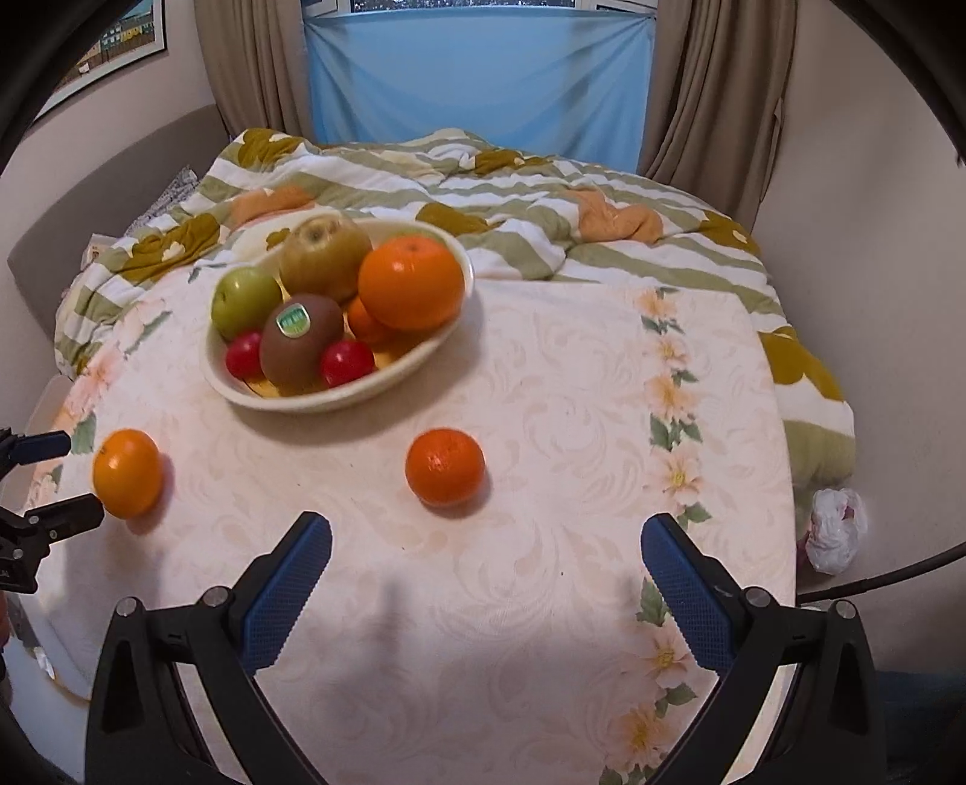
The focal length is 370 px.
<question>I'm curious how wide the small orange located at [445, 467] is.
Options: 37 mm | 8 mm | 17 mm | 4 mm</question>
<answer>37 mm</answer>
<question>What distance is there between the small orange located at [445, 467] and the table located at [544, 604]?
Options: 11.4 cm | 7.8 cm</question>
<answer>7.8 cm</answer>
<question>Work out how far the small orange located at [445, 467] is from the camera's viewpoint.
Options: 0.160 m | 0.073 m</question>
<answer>0.160 m</answer>
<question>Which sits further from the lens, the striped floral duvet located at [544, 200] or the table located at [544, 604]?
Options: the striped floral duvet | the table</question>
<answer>the striped floral duvet</answer>
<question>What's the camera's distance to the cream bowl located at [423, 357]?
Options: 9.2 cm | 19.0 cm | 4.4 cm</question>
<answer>19.0 cm</answer>
